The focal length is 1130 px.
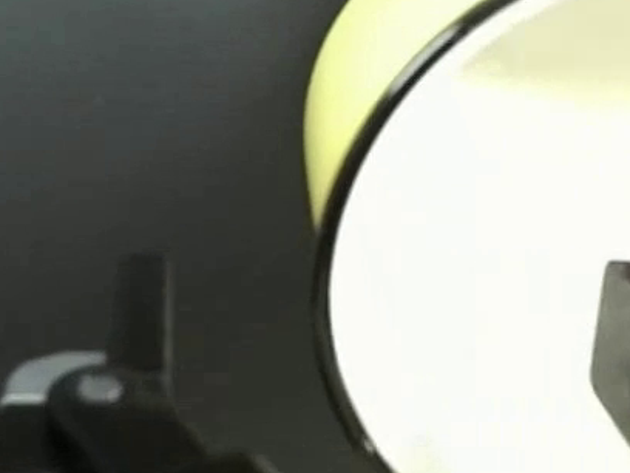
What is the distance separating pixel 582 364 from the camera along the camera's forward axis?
0.612ft

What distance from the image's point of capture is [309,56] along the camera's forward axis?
9.01 inches

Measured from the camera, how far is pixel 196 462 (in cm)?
10.3

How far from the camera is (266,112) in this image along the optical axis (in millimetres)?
232

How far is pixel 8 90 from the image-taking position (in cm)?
22.6
